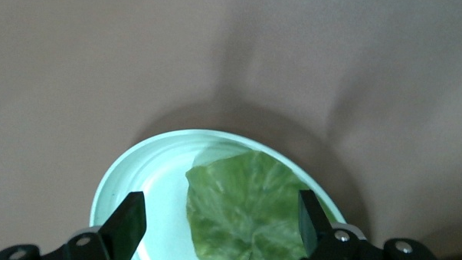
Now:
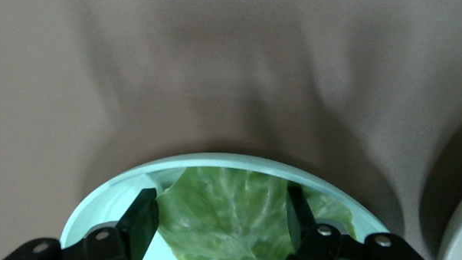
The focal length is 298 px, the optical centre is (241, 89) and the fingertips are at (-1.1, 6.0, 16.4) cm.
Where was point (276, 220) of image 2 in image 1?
[286, 219]
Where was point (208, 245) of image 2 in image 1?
[227, 214]
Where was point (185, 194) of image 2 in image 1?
[237, 168]
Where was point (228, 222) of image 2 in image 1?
[251, 206]
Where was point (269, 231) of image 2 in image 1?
[277, 226]
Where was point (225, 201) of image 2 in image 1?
[259, 189]
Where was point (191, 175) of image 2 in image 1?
[246, 158]
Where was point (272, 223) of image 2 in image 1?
[281, 220]
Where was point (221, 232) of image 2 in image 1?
[242, 209]
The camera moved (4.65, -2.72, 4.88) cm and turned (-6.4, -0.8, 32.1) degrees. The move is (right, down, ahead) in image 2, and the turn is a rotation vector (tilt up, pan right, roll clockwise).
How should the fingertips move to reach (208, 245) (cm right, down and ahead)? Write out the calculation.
In image 1: (227, 214)
Lens distortion: small
Corrected for the turn = (227, 214) rotated by (6.4, 0.8, -32.1) degrees = (289, 166)
Disparity in x = 289 - 208 = 81 px
Pixels from centre = 289 - 241 = 48 px
Depth = (focal length * move right - pixels from centre * move ahead) / disparity = (298 * 4.65 - 48 * 4.88) / 81 = (1385.7 - 234.24) / 81 = 1151.46 / 81 = 14.2 cm
Right of the camera = (x - centre x) * depth / focal length = (208 - 241) * 14.2 / 298 = -1.6 cm
Down from the camera = (y - centre y) * depth / focal length = (245 - 89) * 14.2 / 298 = 7.4 cm
Offset = (right, down, depth) - fingertips = (-1.6, 7.4, 14.2) - (-1.1, 6.0, 16.4) = (-0.5, 1.4, -2.2) cm
If I closed now, would that point be between the fingertips? maybe
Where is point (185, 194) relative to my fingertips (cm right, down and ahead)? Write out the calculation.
In image 1: (237, 168)
Lens distortion: small
Corrected for the turn = (237, 168) rotated by (6.4, 0.8, -32.1) degrees = (274, 124)
Disparity in x = 274 - 185 = 89 px
Pixels from centre = 274 - 241 = 33 px
Depth = (focal length * move right - pixels from centre * move ahead) / disparity = (298 * 4.65 - 33 * 4.88) / 89 = (1385.7 - 161.04) / 89 = 1224.66 / 89 = 13.8 cm
Right of the camera = (x - centre x) * depth / focal length = (185 - 241) * 13.8 / 298 = -2.6 cm
Down from the camera = (y - centre y) * depth / focal length = (194 - 89) * 13.8 / 298 = 4.9 cm
Offset = (right, down, depth) - fingertips = (-2.6, 4.9, 13.8) - (-1.1, 6.0, 16.4) = (-1.5, -1.1, -2.6) cm
If I closed now, would that point be between the fingertips? maybe
